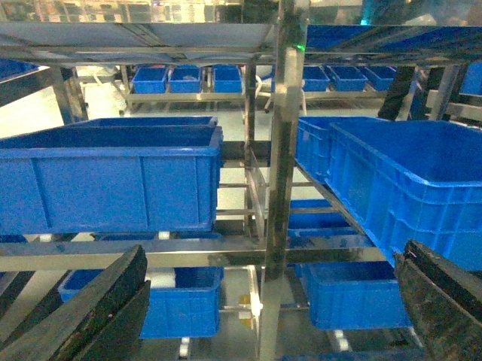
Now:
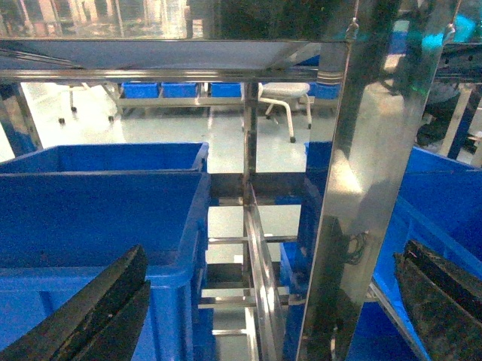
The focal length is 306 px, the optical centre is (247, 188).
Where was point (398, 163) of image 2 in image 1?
[300, 65]
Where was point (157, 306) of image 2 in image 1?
[199, 172]
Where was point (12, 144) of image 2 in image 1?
[66, 116]
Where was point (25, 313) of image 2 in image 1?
[130, 173]
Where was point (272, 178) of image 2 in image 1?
[267, 145]
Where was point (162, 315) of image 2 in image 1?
[201, 178]
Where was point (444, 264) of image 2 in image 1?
on the gripper
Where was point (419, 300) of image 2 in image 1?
on the gripper
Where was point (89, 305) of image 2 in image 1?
on the gripper
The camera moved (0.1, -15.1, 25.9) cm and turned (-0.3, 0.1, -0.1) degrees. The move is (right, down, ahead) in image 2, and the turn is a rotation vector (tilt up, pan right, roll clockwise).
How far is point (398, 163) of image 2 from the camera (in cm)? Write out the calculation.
Same point in image 1: (300, 65)
Lens distortion: small
Corrected for the turn = (300, 65) rotated by (0.3, -0.1, 0.1) degrees = (300, 63)
Disparity in y = 63 - 163 = -100 px
Pixels from centre = 63 - 188 = -125 px
Depth = (focal length · move down - pixels from centre · move ahead) / disparity = (306 · (-15.1) - (-125) · 25.9) / (-100) = (-4620.6 - (-3237.5)) / (-100) = -1383.1 / (-100) = 13.8 cm
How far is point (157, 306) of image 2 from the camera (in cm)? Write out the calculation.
Same point in image 1: (199, 172)
Lens distortion: small
Corrected for the turn = (199, 172) rotated by (0.3, -0.1, 0.1) degrees = (198, 170)
Disparity in y = 170 - 306 = -136 px
Pixels from centre = 170 - 188 = -18 px
Depth = (focal length · move down - pixels from centre · move ahead) / disparity = (306 · (-15.1) - (-18) · 25.9) / (-136) = (-4620.6 - (-466.2)) / (-136) = -4154.4 / (-136) = 30.5 cm
